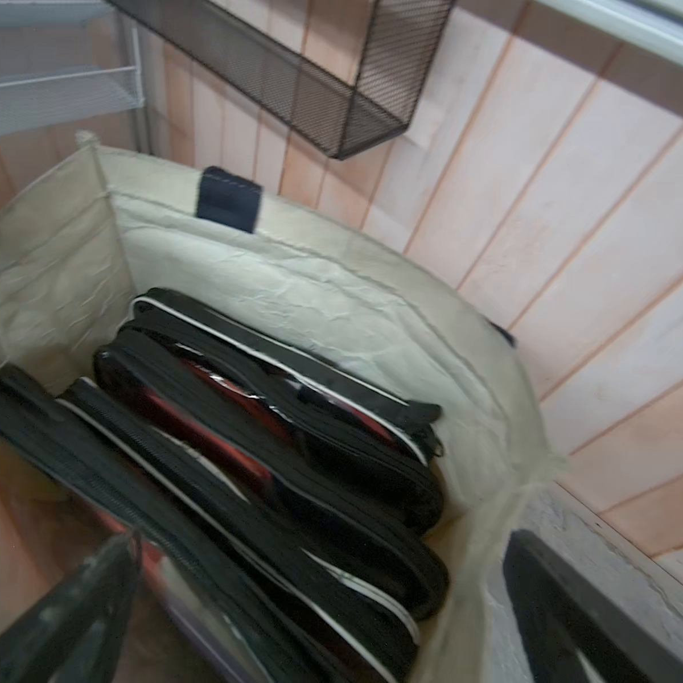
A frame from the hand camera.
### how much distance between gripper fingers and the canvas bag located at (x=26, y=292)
240 millimeters

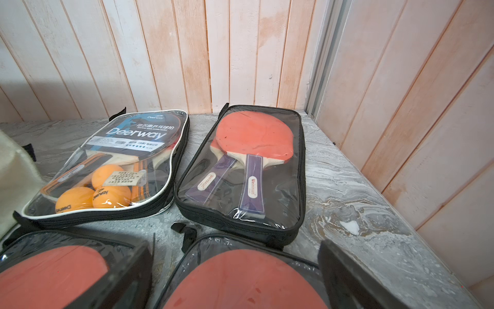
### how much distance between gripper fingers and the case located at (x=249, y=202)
120 millimeters

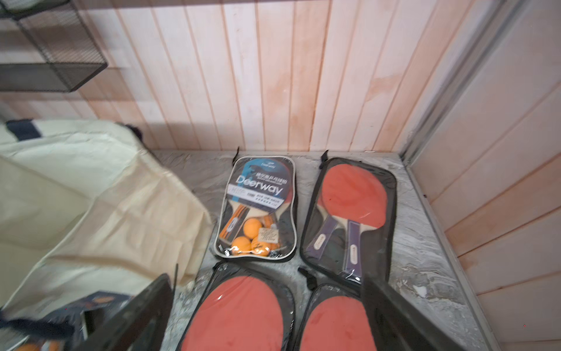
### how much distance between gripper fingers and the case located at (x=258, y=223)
329 millimeters

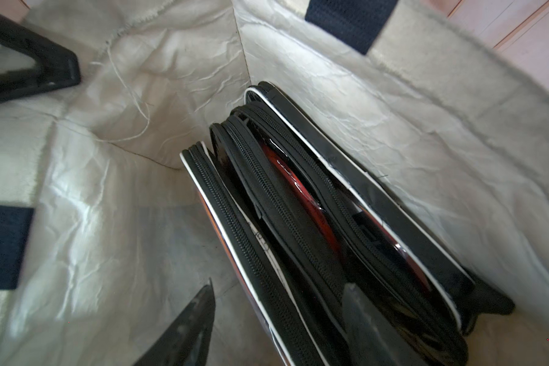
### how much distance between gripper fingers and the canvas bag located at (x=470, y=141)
110 millimeters

